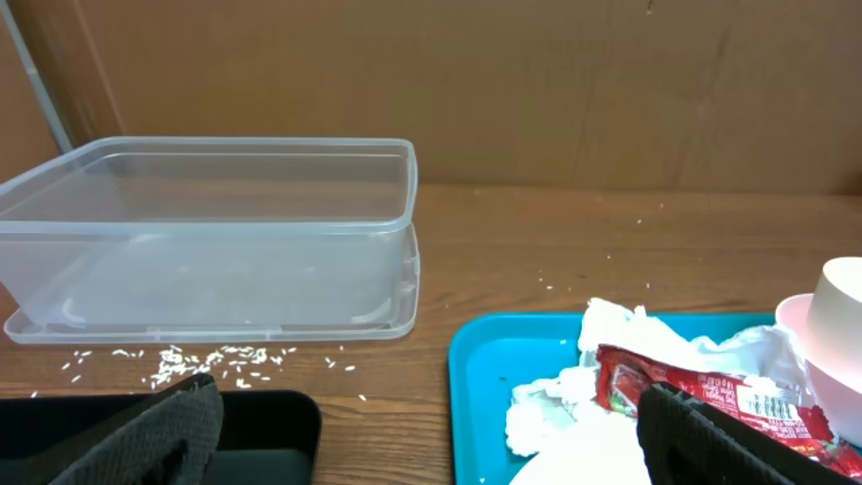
Which side of the fingers is the red wrapper on, and how far over?
Right 8.5in.
Along the line the hand is pointing, how far ahead of the fingertips does the red wrapper lie?
4.5in.
To line the tool tip up with the red wrapper, do you move up or down in the image?
Down.
